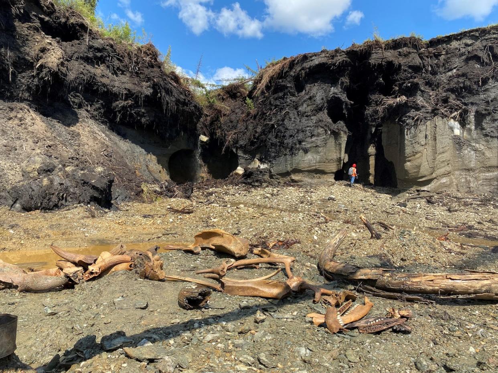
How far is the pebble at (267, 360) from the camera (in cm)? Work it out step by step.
Opposite edges: (258, 353), (273, 368)
True span ≈ 18.5 cm
Span in the image = √((273 − 258)² + (368 − 353)²) = 21 px
Focal length ≈ 310 px
Depth = focal length × true span ÷ span in the image = 310 × 18.5 ÷ 21 = 273.1 cm
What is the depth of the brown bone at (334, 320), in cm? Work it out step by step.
Opposite edges: (328, 308), (336, 332)
True span ≈ 27.3 cm
Span in the image = √((336 − 328)² + (332 − 308)²) = 25 px
Depth = focal length × true span ÷ span in the image = 310 × 27.3 ÷ 25 = 338.5 cm
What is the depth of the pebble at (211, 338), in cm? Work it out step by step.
Opposite edges: (203, 338), (218, 338)
True span ≈ 14.6 cm
Span in the image = 218 − 203 = 15 px
Depth = focal length × true span ÷ span in the image = 310 × 14.6 ÷ 15 = 301.7 cm
